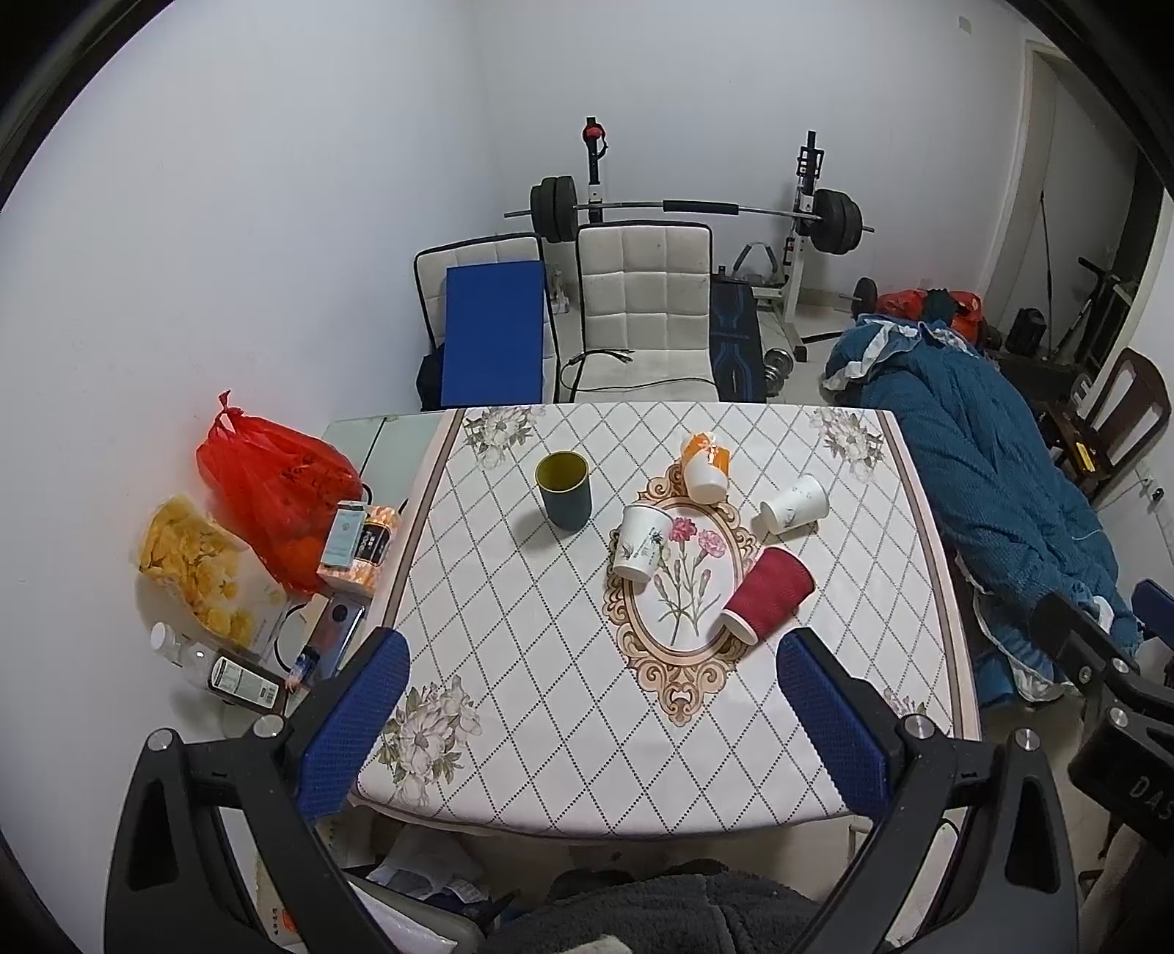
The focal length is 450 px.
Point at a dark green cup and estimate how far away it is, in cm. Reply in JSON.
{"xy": [563, 490], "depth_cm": 64.0}
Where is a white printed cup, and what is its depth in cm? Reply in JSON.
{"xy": [640, 544], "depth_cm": 57.7}
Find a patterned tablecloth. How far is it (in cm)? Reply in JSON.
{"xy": [514, 646], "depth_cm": 56.8}
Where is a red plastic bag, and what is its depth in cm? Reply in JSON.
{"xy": [268, 492], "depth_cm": 55.7}
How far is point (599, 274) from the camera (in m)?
1.229
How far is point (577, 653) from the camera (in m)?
0.557
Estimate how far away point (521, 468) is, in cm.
74.5
